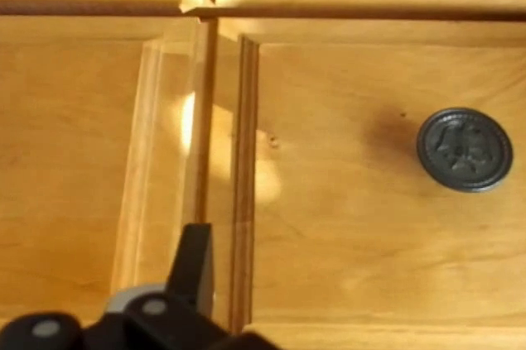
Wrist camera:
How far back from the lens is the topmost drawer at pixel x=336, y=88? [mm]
It's roughly 230 millimeters from the lens.
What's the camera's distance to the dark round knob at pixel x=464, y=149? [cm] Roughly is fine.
Looks like 20 centimeters.
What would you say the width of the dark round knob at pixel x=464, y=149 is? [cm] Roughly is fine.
Close to 3 centimeters.
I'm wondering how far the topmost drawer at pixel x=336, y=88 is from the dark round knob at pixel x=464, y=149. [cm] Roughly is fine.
About 6 centimeters.
